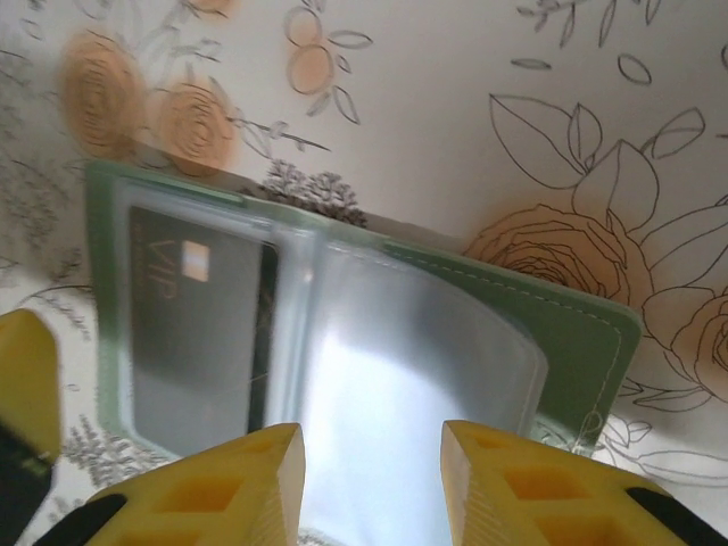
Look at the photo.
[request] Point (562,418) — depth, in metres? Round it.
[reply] Looks like 0.10 m.
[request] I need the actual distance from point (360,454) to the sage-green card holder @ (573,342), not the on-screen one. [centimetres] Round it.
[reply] roughly 7 cm
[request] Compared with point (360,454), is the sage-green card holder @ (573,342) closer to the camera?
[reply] Yes
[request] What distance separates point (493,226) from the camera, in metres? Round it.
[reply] That's 0.10 m.
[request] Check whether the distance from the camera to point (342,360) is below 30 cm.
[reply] Yes
